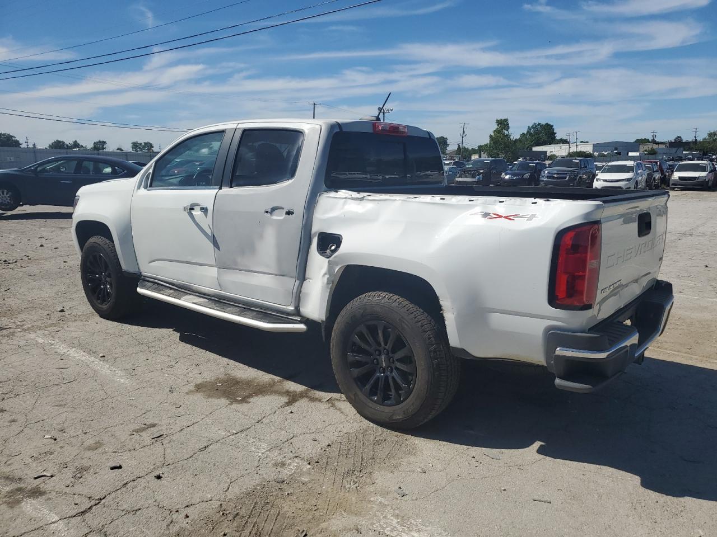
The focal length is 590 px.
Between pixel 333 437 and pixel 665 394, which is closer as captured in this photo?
pixel 333 437

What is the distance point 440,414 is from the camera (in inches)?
157

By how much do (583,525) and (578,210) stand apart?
1.50m

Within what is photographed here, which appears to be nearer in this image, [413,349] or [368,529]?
[368,529]

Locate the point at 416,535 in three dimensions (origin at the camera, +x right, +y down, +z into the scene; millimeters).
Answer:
(264, 1217, 2691)

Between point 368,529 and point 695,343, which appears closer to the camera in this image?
point 368,529

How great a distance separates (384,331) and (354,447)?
713 mm

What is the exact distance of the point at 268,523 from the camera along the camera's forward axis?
2.79 m

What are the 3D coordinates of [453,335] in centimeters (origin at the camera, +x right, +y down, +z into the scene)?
(53, 38, 331)

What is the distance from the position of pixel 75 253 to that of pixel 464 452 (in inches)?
353

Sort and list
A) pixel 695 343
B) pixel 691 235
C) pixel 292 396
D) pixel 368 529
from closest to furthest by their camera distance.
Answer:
pixel 368 529
pixel 292 396
pixel 695 343
pixel 691 235

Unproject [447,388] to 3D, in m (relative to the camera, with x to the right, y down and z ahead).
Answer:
(0.52, 0.70, 3.43)

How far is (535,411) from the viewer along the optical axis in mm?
4027

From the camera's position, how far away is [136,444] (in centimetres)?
351

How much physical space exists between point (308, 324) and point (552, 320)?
177 centimetres

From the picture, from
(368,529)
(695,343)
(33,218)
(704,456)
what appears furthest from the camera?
(33,218)

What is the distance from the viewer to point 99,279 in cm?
604

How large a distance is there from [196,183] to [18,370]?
2.06m

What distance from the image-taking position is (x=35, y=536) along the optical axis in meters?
2.66

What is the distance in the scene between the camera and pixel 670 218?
54.7 ft

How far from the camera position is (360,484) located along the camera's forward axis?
312 cm

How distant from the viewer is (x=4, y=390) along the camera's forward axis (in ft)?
14.1

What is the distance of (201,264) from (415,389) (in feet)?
7.40
